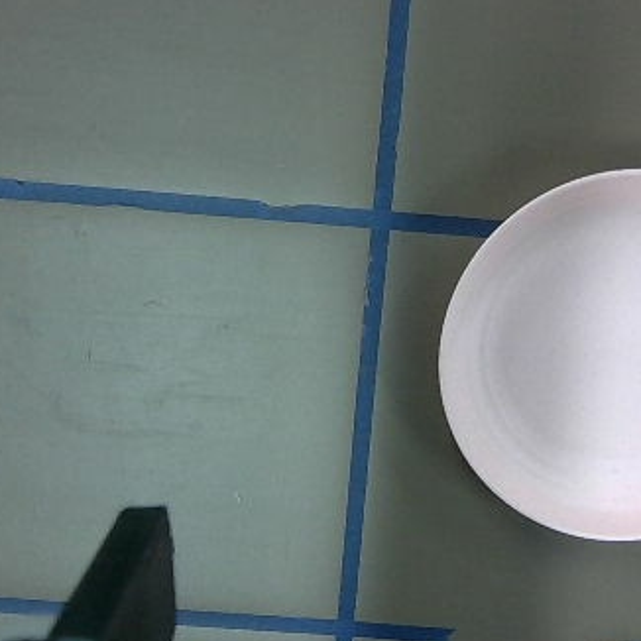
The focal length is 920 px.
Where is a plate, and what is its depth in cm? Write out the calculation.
Position in the image: (632, 343)
Endpoints: (629, 172), (629, 539)
Span in pixels = 539 - 172 = 367 px
Actual span ≈ 19.4 cm
Distance = focal length * actual span / span in pixels = 920 * 19.4 / 367 = 48.6 cm
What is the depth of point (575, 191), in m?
0.455
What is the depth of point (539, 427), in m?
0.499
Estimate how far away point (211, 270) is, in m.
0.485
